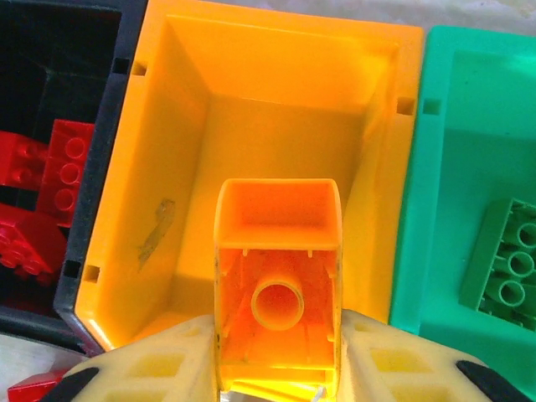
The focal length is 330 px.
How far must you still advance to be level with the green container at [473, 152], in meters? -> Looking down the gripper's axis, the fingertips are behind the green container at [473, 152] by 0.123 m.
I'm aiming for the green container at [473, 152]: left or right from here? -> Relative to the end effector, the green container at [473, 152] falls on the right.
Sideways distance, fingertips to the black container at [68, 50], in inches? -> Measured sideways from the fingers, the position of the black container at [68, 50] is 4.8 in left.
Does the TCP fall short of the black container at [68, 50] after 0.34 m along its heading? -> no
